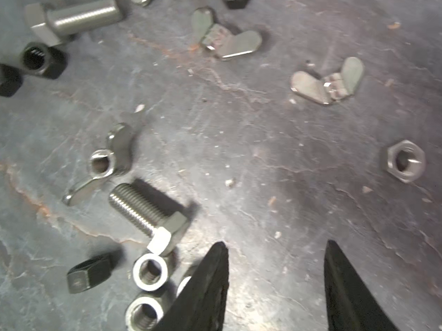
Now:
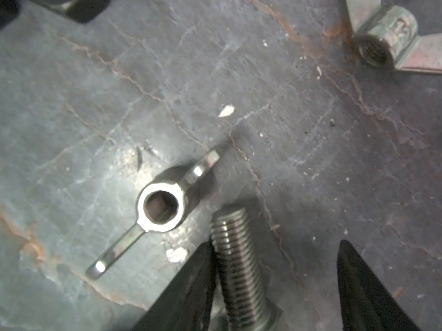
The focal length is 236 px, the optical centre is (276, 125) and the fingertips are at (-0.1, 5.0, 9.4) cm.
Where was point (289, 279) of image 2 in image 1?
[196, 203]
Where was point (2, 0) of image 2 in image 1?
[13, 77]
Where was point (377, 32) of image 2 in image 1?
[204, 41]
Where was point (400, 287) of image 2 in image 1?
[273, 197]
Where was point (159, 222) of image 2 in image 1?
[101, 173]
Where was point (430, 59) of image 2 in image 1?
[241, 47]
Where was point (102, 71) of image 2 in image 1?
[68, 102]
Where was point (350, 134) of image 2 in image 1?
[217, 104]
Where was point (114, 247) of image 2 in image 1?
[75, 186]
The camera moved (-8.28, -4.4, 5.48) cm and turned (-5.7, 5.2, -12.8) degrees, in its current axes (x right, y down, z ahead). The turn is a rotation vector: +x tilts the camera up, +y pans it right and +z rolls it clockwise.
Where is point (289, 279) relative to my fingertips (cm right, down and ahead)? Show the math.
Same point in image 1: (196, 203)
Lens distortion: small
With the camera's turn undone = (196, 203) rotated by (5.7, -5.2, 12.8) degrees = (161, 158)
Disparity in x = 161 − 289 = -128 px
Pixels from centre = 161 − 276 = -115 px
Depth = (focal length × move right − pixels from centre × move ahead) ÷ disparity = (236 × (-8.28) − (-115) × 5.48) ÷ (-128) = (-1954.08 − (-630.2)) ÷ (-128) = -1323.88 ÷ (-128) = 10.3 cm
Right of the camera ≈ 0.6 cm
Down from the camera ≈ 6.3 cm
From the fingertips = (right, down, depth) − fingertips = (0.6, 6.3, 10.3) − (-0.1, 5.0, 9.4) = (0.7, 1.3, 0.9) cm
Would the fingertips close on that exact spot? maybe
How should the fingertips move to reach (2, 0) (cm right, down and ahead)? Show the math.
Same point in image 1: (13, 77)
Lens distortion: small
With the camera's turn undone = (13, 77) rotated by (5.7, -5.2, 12.8) degrees = (-30, -25)
Disparity in x = -30 − 2 = -32 px
Pixels from centre = -30 − 276 = -306 px
Depth = (focal length × move right − pixels from centre × move ahead) ÷ disparity = (236 × (-8.28) − (-306) × 5.48) ÷ (-32) = (-1954.08 − (-1676.88)) ÷ (-32) = -277.2 ÷ (-32) = 8.7 cm
Right of the camera ≈ -10.2 cm
Down from the camera ≈ -4.3 cm
From the fingertips = (right, down, depth) − fingertips = (-10.2, -4.3, 8.7) − (-0.1, 5.0, 9.4) = (-10.1, -9.3, -0.7) cm
Would the fingertips close on that exact spot? no
